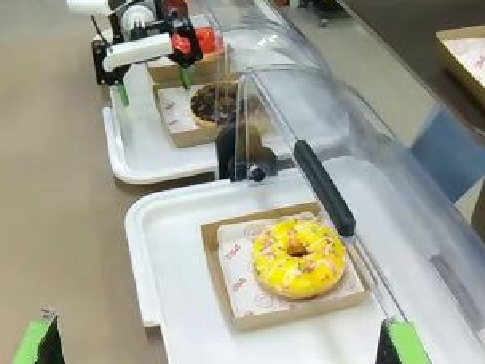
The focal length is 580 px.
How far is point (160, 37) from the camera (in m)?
0.668
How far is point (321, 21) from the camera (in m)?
3.194
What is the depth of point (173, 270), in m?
0.589
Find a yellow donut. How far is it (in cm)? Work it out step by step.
Position in the image: (297, 256)
Edge pixels: (254, 259), (345, 259)
Size in the image = 345 - 254 = 91 px
Real size ≈ 8.9 cm
Distance = focal length * real size / size in the image = 580 * 8.9 / 91 = 56.7 cm
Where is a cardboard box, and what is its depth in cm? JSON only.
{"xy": [273, 312], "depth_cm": 52.3}
